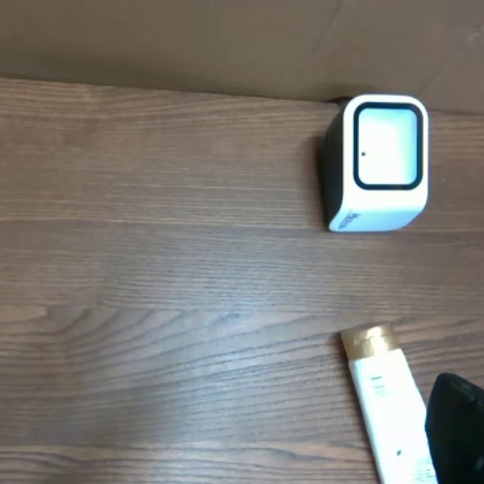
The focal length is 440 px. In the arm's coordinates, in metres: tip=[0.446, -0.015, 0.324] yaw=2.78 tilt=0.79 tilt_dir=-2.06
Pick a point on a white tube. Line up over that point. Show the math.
White tube: at (391, 401)
Spot straight below the gripper: (145, 391)
Error right in the image ≈ 0.223 m
Error up in the image ≈ -0.008 m
Image right, in the arm's axes = (cos(yaw), sin(yaw)) = (cos(2.78), sin(2.78)) = (-0.935, 0.354)
Image up, in the arm's axes = (-sin(yaw), cos(yaw)) = (-0.354, -0.935)
Move = error right × image right + error up × image up = 0.223 × (-0.935, 0.354) + (-0.008) × (-0.354, -0.935) = (-0.206, 0.086) m
Goal = tip + move = (0.446, -0.015) + (-0.206, 0.086) = (0.240, 0.071) m
Distance to move = √((-0.206)² + 0.086²) = 0.223 m
Lined up before the move (within 0.02 m)? 0.223 ≥ 0.02, so no
